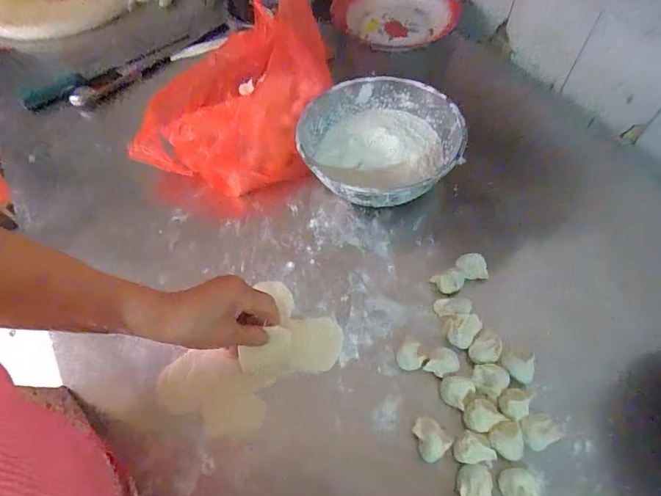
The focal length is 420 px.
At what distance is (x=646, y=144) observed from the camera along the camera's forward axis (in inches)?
26.78

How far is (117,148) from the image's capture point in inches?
27.28

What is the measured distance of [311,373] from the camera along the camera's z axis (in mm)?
479

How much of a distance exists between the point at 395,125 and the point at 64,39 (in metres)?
0.708

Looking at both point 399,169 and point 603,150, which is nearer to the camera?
point 399,169

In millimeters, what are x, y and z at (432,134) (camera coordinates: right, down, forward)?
(151, -168, 622)

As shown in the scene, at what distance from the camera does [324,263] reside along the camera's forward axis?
561 millimetres

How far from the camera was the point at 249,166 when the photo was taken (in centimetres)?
59.3

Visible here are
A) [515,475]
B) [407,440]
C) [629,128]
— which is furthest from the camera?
[629,128]

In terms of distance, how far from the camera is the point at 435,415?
0.448m

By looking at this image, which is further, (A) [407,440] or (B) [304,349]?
(B) [304,349]

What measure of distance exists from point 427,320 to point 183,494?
32.0 cm

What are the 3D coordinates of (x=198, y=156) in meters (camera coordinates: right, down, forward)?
(-0.185, -0.129, 0.589)

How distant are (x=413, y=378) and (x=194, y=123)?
0.427 meters

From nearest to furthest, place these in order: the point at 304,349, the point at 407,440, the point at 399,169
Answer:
the point at 407,440, the point at 304,349, the point at 399,169

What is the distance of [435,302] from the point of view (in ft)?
1.664

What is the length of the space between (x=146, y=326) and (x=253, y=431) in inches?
6.50

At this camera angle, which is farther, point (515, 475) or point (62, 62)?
point (62, 62)

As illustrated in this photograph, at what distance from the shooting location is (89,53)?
2.676 feet

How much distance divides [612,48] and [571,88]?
105mm

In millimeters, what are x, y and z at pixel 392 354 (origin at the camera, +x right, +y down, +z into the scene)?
(72, 123, 487)

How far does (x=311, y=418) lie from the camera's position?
45.9 centimetres

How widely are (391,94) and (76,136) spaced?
532mm
